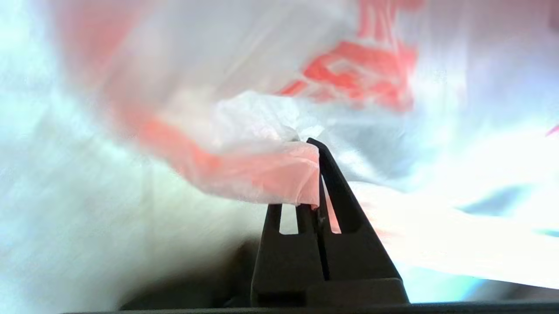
Who is nearer to the camera, the point at (114, 270) or the point at (17, 106)? Answer: The point at (17, 106)
How far is the point at (95, 21) located from the point at (48, 155)? Report lengths in metres. Round it. Answer: 0.20 m
Which is nearest the camera out of the point at (200, 220) and the point at (95, 21)? Answer: The point at (95, 21)
Report the depth value at the point at (23, 134). Report lengths in metres. Round it. Answer: 0.37 m
What distance separates the point at (40, 97) from the camera? Report lengths in metres. Round it. Answer: 0.36 m
Measure how far the point at (200, 220) and the point at (17, 106) are from each other. Report lengths in metres. Round it. Answer: 0.31 m
How far away does the point at (48, 155) sit from the point where this was shot? Report lengths in metres. Round it. Answer: 0.40 m
